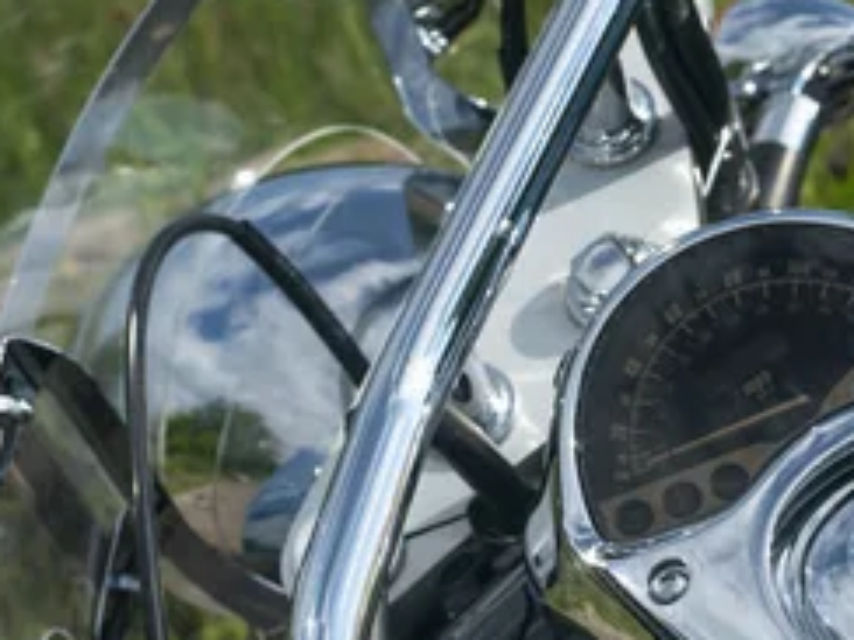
real length of the speedometer needle: 0.05 meters
depth of the speedometer dial: 1.38 meters
sensor-to-speedometer needle distance: 1.36 meters
